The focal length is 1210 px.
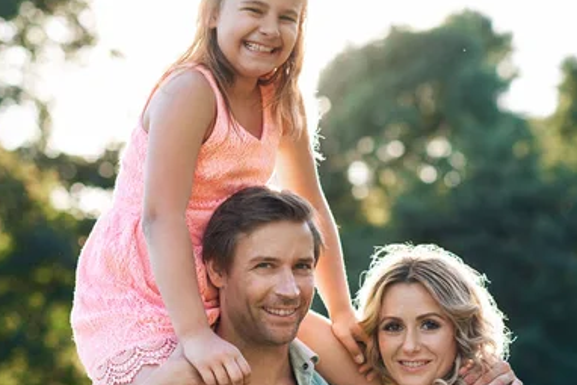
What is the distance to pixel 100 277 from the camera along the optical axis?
3.70 metres

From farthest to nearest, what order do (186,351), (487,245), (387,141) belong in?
(387,141) > (487,245) > (186,351)

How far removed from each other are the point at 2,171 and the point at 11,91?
117 cm

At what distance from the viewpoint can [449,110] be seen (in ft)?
85.4

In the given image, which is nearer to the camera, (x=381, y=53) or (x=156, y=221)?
(x=156, y=221)

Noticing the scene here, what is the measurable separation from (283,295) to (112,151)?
13.8m

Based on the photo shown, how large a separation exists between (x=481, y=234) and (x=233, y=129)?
1771 cm

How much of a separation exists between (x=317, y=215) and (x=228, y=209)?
0.48 m

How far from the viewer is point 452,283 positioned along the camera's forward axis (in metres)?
3.99

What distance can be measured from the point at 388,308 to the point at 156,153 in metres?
1.00

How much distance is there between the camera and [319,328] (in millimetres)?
4170

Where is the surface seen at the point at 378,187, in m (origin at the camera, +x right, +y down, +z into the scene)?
(1.87, -0.09, 25.12)

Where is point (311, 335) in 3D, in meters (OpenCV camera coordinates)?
(0.08, 0.49, 4.15)

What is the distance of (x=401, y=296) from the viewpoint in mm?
3992

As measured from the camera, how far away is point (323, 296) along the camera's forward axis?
13.9 ft

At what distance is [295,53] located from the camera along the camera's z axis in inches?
155

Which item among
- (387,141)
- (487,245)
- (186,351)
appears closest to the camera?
(186,351)

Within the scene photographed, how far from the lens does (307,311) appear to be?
393 cm

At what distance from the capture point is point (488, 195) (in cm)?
2108

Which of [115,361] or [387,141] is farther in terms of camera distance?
[387,141]

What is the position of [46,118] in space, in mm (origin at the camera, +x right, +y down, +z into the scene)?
(-3625, -1107, 18150)

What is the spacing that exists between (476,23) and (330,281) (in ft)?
79.3

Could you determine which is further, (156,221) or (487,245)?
(487,245)
